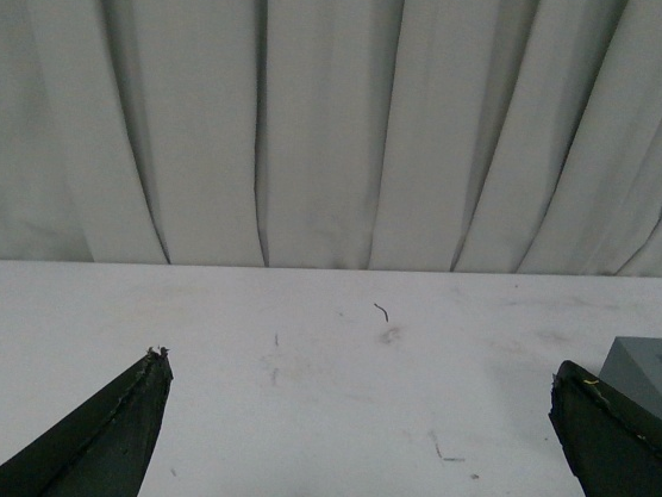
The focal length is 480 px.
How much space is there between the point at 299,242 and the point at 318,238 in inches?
0.95

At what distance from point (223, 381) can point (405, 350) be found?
18.6cm

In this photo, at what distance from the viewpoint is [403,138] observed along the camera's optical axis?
499 mm

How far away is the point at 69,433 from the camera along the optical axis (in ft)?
0.233

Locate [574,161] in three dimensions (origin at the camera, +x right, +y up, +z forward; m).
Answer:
(0.264, 0.094, 0.525)

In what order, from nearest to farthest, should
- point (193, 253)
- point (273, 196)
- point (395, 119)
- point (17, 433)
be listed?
point (17, 433) → point (395, 119) → point (273, 196) → point (193, 253)

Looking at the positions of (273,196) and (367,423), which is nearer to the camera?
(367,423)

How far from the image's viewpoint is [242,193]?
534mm

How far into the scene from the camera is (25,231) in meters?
0.576

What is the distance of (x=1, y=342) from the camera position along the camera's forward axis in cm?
46.9

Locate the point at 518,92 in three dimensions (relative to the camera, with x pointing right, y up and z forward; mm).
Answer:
(186, 155, 481)

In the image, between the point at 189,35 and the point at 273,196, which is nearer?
the point at 189,35

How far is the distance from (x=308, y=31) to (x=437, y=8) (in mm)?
116

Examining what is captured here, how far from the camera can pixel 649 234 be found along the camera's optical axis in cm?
59.9

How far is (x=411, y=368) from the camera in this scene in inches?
18.53

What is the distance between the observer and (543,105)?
0.490 metres

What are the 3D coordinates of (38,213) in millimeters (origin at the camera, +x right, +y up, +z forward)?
(-355, 42, 559)

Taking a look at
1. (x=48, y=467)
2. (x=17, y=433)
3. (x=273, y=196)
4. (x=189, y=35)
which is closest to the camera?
(x=48, y=467)

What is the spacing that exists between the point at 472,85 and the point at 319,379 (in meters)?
0.321

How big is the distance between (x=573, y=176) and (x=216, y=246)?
420 mm

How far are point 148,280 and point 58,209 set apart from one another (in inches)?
5.35

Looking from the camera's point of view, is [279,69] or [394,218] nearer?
[279,69]

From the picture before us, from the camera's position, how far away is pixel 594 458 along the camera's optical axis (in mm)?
86
